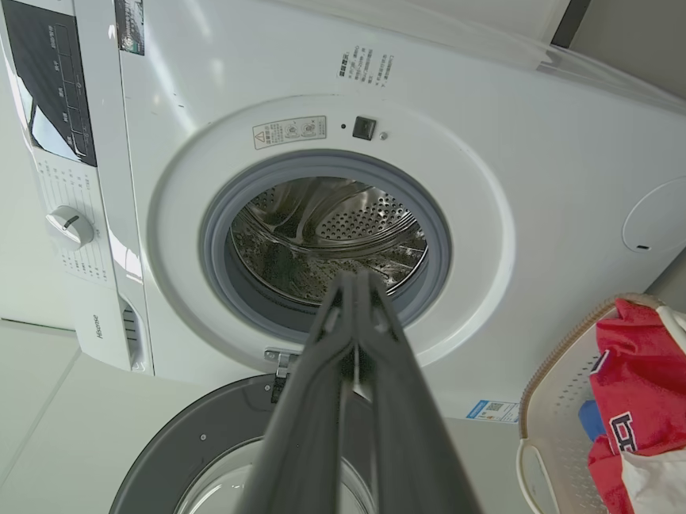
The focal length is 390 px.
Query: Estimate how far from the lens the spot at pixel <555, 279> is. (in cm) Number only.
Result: 54.0
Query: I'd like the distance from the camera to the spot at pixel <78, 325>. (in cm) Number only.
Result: 62.2
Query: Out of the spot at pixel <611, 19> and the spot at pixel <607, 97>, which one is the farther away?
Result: spot at pixel <611, 19>
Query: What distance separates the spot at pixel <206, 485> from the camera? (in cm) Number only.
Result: 55.7
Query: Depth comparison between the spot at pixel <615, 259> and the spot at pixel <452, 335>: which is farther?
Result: spot at pixel <452, 335>
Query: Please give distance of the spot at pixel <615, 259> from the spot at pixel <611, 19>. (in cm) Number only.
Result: 57.6
